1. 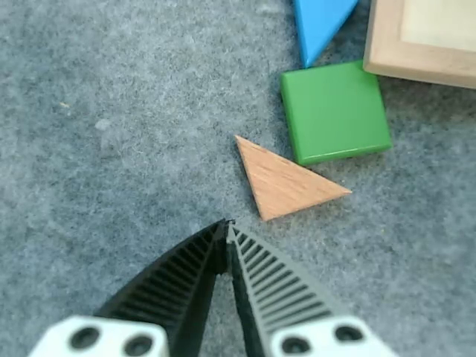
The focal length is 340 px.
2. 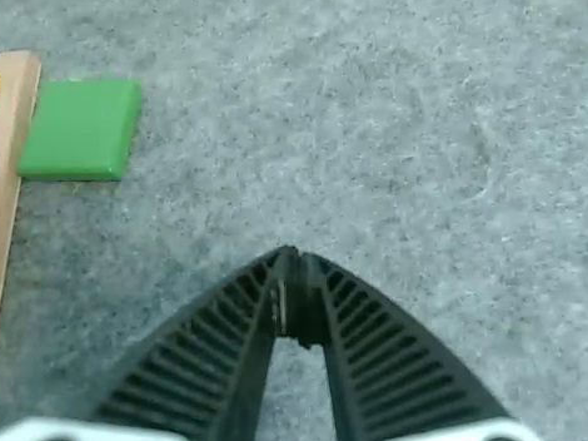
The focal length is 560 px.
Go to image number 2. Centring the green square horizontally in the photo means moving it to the right.
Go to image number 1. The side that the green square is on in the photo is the right.
